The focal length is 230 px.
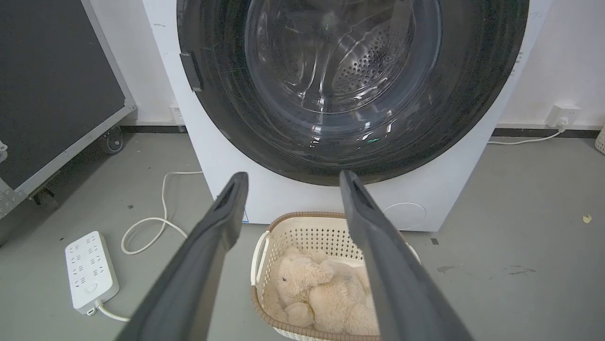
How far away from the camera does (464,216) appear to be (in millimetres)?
696

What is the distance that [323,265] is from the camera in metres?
0.439

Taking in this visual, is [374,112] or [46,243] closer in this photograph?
[374,112]

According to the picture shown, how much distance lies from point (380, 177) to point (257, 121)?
0.852 feet

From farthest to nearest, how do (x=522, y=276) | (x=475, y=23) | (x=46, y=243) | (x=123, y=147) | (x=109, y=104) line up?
(x=123, y=147), (x=109, y=104), (x=46, y=243), (x=522, y=276), (x=475, y=23)

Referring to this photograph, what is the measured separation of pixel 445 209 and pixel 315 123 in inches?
15.26

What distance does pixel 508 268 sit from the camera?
563 millimetres

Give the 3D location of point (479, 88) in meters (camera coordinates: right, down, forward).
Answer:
(0.265, -0.113, 0.332)

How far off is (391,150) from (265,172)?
0.902ft

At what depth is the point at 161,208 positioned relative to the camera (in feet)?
2.558

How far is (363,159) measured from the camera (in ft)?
1.435

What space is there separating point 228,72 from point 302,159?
203 millimetres

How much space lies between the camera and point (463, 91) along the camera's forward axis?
34.1cm

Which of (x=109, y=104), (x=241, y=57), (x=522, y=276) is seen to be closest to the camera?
(x=241, y=57)

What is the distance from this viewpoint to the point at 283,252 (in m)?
0.556

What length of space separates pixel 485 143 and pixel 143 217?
3.133 ft

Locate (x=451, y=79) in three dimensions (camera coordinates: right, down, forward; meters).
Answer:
(0.226, -0.129, 0.340)

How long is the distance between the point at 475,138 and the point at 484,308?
38.7 cm

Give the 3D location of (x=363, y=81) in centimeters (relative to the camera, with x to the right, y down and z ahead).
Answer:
(11.7, -15.5, 42.8)

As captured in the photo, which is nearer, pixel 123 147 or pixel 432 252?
pixel 432 252

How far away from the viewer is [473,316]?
48.8 cm

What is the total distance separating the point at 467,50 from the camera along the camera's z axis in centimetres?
31.3

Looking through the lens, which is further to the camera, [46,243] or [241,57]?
[46,243]
